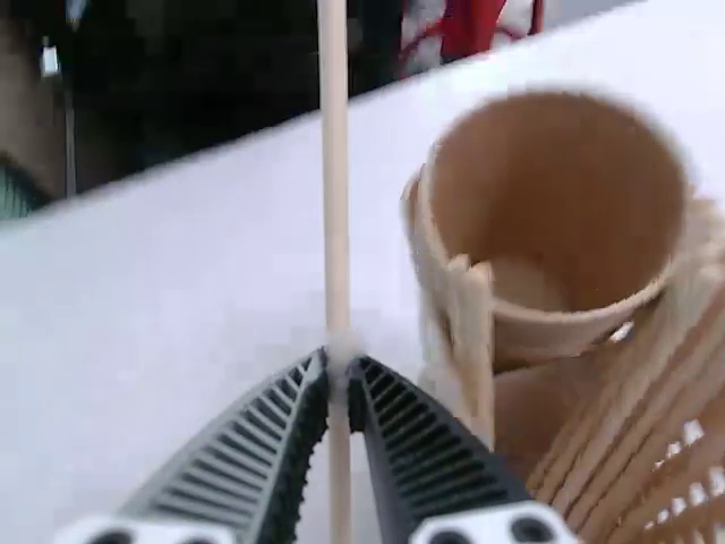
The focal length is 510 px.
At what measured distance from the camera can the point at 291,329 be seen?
0.338 meters

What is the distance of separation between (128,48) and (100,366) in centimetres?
46.6

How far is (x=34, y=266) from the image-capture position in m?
0.395

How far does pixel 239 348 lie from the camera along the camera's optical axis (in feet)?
1.104

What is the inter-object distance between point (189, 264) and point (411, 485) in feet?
1.054

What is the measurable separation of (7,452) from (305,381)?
0.307 meters

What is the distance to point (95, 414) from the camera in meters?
0.327

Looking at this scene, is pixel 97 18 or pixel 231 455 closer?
pixel 231 455

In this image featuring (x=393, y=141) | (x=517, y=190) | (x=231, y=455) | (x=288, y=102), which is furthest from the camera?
(x=288, y=102)

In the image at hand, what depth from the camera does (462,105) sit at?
1.360ft

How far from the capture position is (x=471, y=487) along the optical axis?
0.087m

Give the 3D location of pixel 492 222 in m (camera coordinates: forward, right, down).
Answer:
(0.203, 0.051, -0.020)

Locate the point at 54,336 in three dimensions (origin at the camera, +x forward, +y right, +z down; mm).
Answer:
(362, -217, 44)

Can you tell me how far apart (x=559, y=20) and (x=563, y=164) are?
66.65 inches

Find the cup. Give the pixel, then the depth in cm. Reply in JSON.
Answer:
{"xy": [555, 215], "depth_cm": 19.3}

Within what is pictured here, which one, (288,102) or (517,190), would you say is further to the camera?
(288,102)

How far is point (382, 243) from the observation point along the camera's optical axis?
1.179ft

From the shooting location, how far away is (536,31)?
1.336m
